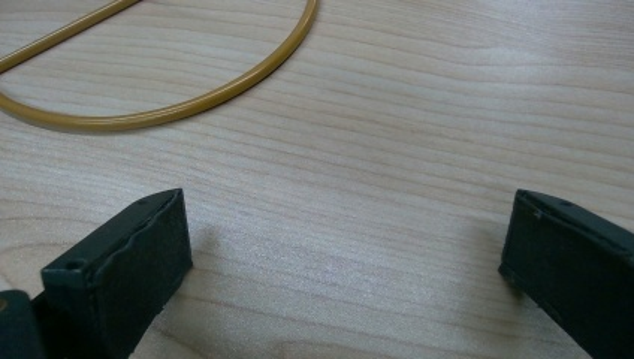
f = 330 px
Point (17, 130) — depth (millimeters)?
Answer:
152
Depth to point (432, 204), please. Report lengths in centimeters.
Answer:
13.5
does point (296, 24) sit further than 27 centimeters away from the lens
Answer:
no
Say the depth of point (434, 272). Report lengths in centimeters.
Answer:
12.3
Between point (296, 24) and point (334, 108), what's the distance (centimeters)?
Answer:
6.0
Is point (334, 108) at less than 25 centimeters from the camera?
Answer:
yes
